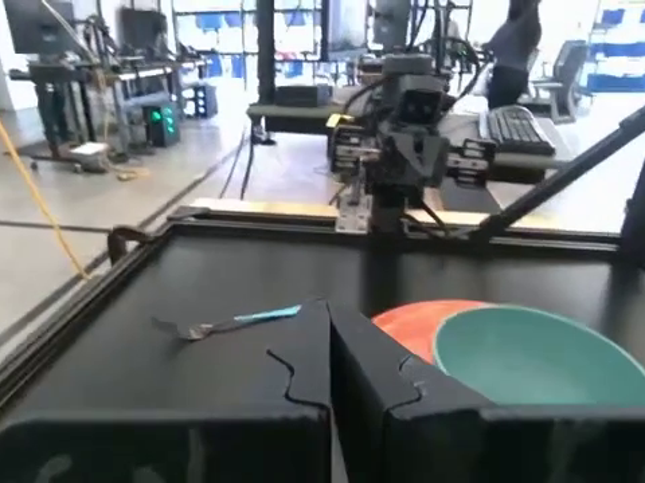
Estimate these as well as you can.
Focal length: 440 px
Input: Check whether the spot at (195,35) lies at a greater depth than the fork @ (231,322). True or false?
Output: true
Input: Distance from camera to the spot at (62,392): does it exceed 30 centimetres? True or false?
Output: true
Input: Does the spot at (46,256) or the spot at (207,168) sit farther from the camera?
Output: the spot at (207,168)
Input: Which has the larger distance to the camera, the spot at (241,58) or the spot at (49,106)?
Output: the spot at (241,58)
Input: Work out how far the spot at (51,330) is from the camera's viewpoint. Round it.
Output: ~45 centimetres
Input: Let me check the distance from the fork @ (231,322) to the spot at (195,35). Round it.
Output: ~514 centimetres
